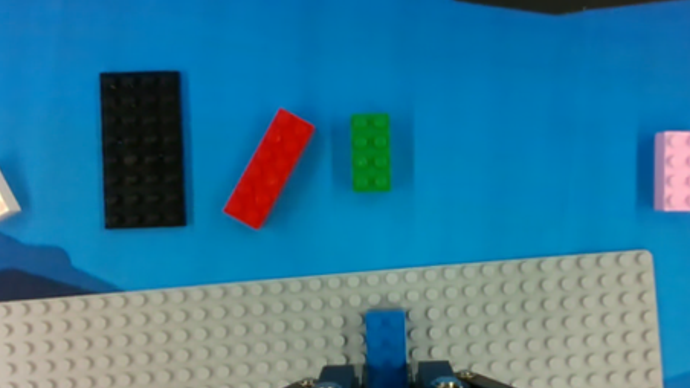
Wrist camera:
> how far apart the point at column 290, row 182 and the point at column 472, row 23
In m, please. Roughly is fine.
Roughly 0.10m in a straight line.
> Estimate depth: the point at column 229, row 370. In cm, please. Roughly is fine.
Its depth is about 29cm.
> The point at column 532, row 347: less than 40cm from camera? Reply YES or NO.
YES
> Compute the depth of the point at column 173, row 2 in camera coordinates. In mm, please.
Estimated at 294mm.
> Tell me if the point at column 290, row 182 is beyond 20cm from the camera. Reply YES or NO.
YES
